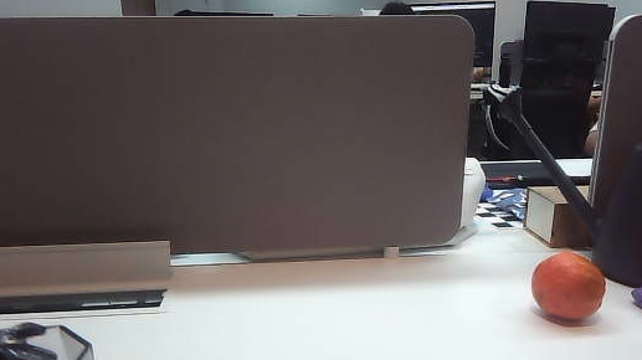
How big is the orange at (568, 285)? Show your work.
True size ~ 7.8 cm
Opposite edges: (541, 312), (592, 262)
Size in pixels = sqrt((592 - 541)**2 + (312 - 262)**2) = 71 px
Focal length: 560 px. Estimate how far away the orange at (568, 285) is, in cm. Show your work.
Depth = focal length * true size / size in pixels = 560 * 7.8 / 71 = 61.5 cm
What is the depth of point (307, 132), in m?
0.77
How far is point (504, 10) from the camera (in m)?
4.63
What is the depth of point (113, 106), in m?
0.73
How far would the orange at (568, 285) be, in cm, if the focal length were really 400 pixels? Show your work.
Depth = focal length * true size / size in pixels = 400 * 7.8 / 71 = 43.9 cm
